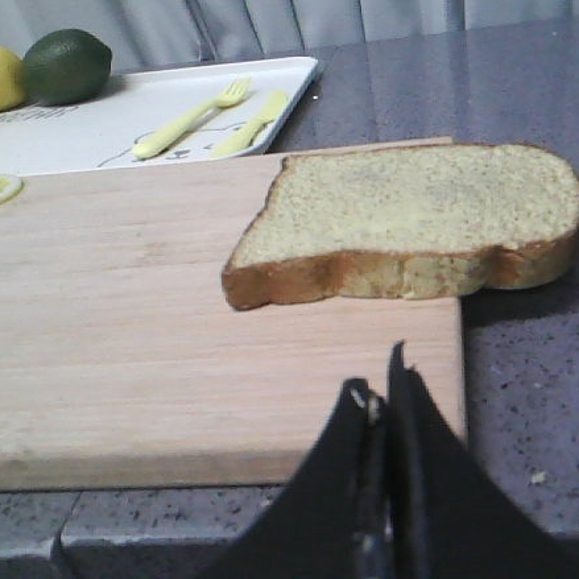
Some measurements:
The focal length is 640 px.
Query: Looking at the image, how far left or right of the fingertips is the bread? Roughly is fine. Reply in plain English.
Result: Should be 3 cm to the right.
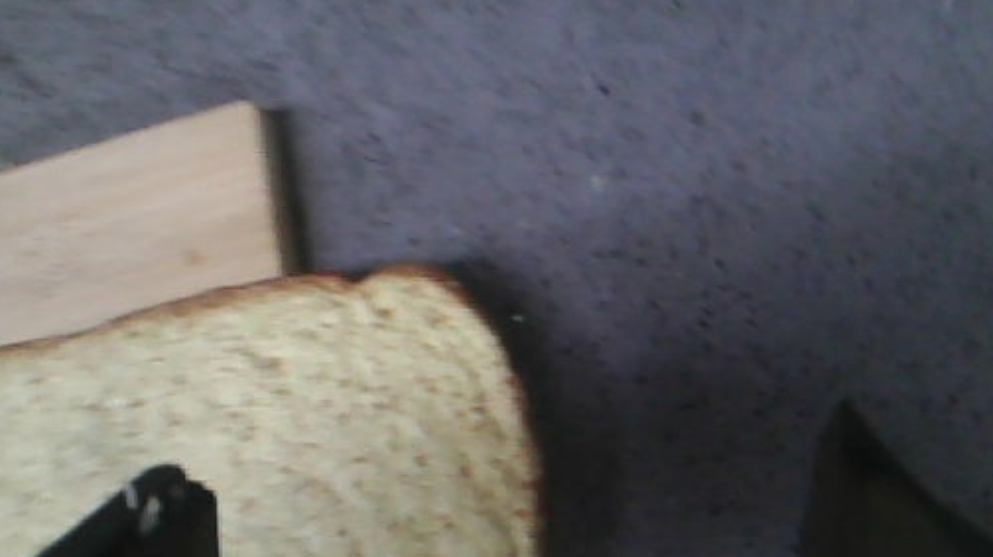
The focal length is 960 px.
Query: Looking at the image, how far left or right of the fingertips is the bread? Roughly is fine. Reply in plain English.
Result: Should be 4 cm to the left.
